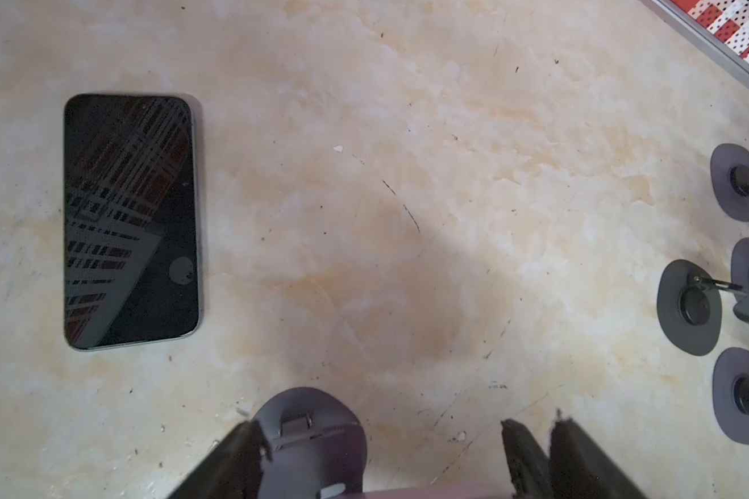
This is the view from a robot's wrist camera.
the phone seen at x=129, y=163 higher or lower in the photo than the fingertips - higher
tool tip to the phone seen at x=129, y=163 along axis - 173 mm
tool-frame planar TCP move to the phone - 171 mm to the left; 13 mm up
